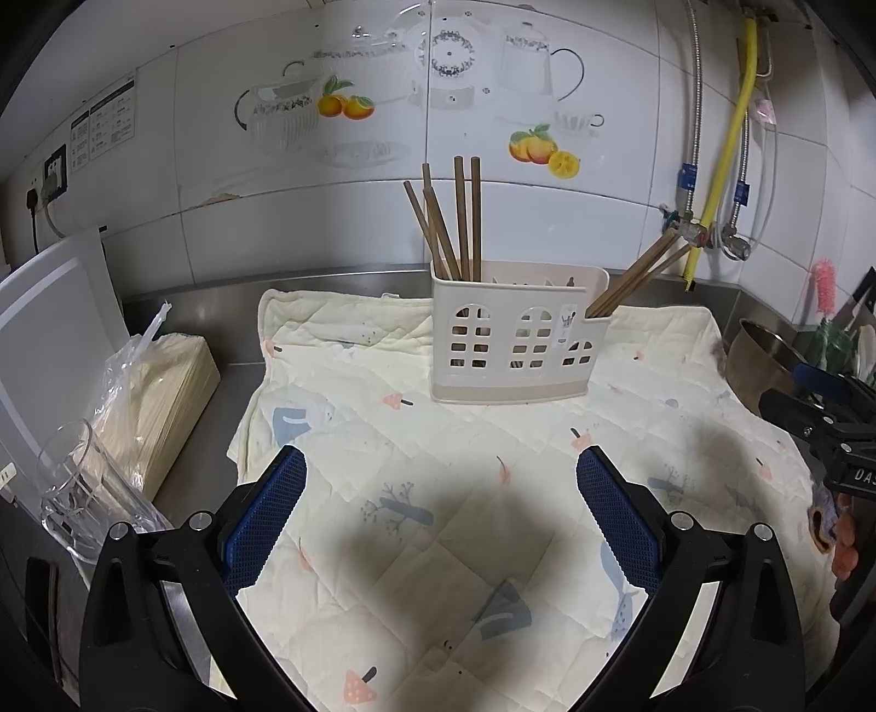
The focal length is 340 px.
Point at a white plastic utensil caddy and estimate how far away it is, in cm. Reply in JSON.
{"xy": [515, 337], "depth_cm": 32.4}
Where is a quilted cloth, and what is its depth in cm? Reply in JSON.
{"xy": [442, 567], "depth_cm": 21.5}
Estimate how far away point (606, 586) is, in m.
0.191
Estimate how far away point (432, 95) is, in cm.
30.0
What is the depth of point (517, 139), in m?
0.340
